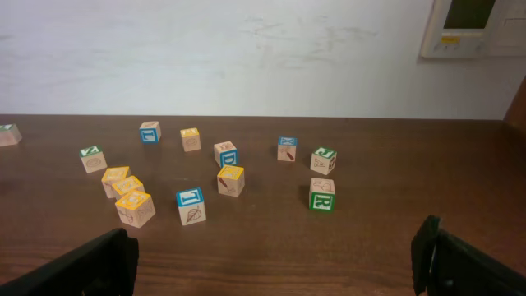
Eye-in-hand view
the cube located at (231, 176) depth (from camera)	36 cm
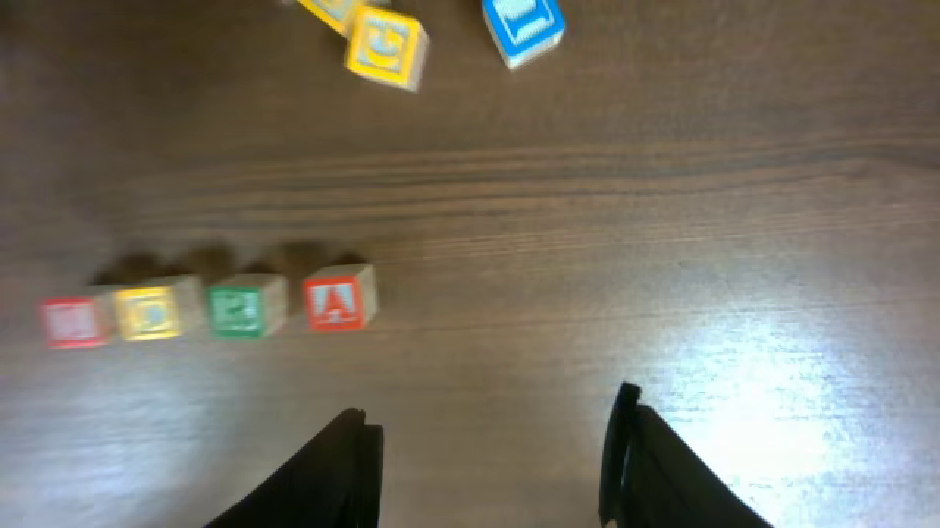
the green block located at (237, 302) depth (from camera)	26 cm
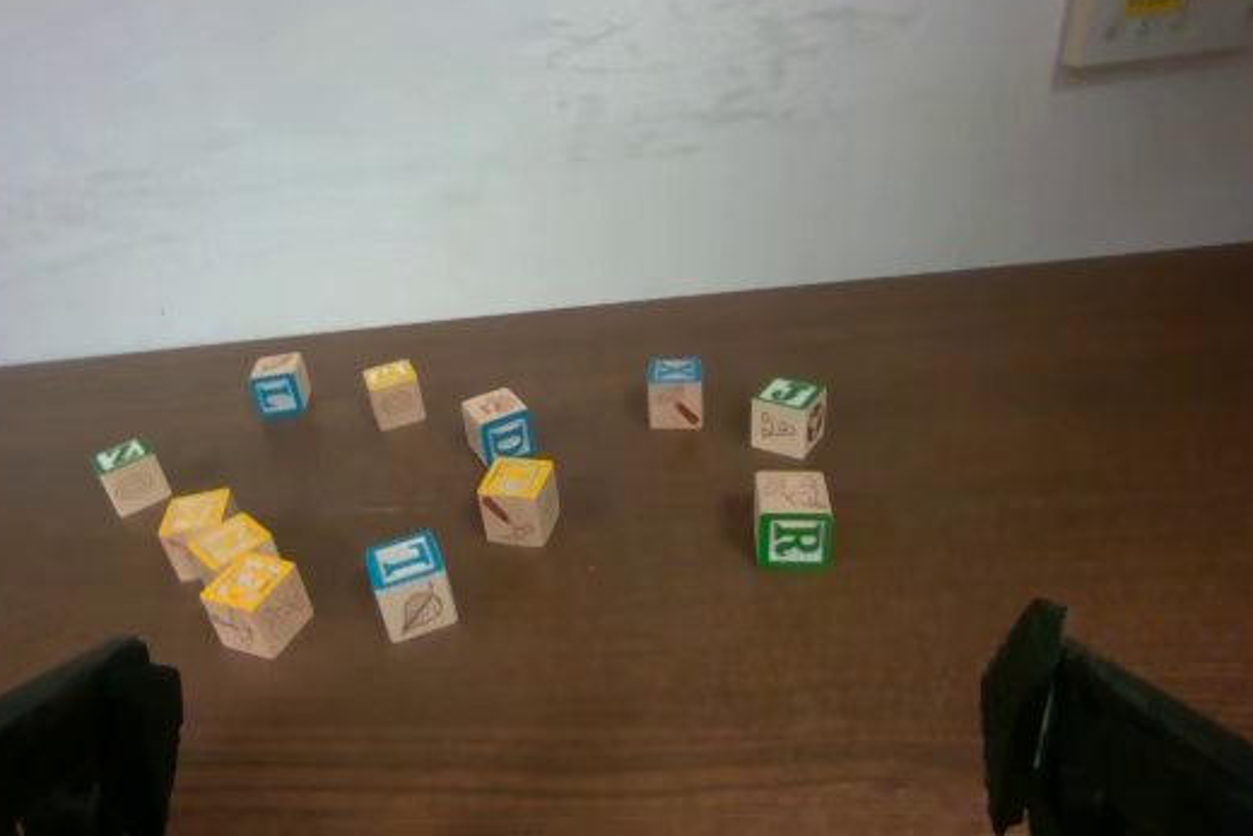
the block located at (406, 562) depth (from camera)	33 cm
